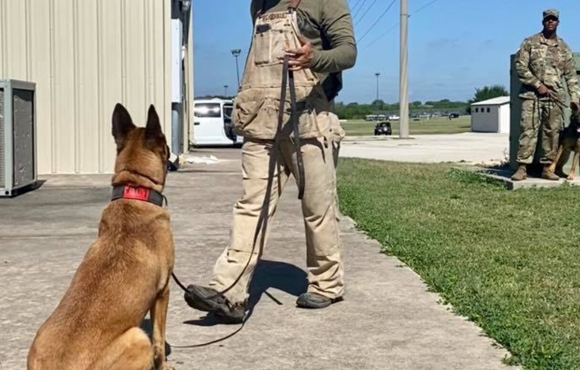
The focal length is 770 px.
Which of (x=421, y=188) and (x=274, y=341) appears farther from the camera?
(x=421, y=188)

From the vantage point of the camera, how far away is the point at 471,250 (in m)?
5.95

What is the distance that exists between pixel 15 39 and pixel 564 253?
9.66 metres

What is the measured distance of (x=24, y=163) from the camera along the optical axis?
33.2 feet

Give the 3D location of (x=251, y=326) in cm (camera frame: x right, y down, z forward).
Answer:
(-21, 74, 409)

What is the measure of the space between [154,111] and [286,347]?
1.30 m

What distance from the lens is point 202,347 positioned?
3.72m

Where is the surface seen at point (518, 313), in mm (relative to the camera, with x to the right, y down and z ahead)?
(1227, 686, 4181)

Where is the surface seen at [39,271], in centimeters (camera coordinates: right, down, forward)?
(-169, 58, 524)

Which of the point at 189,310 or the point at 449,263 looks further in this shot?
the point at 449,263

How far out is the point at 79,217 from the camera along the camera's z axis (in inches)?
309

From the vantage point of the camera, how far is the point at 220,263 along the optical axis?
4.20 meters

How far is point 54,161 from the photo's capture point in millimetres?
12565

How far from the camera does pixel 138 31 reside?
12.6 meters

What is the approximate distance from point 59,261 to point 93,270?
9.07ft

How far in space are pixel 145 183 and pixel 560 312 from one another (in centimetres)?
237

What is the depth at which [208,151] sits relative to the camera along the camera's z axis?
22.7m

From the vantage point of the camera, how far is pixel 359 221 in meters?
7.52

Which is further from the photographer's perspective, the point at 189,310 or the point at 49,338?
the point at 189,310

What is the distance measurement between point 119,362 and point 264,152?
1774 millimetres

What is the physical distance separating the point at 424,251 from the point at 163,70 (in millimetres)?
8020

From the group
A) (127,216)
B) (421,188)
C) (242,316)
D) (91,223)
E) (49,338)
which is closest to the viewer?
(49,338)

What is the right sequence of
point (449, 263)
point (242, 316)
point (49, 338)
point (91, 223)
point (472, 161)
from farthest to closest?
1. point (472, 161)
2. point (91, 223)
3. point (449, 263)
4. point (242, 316)
5. point (49, 338)
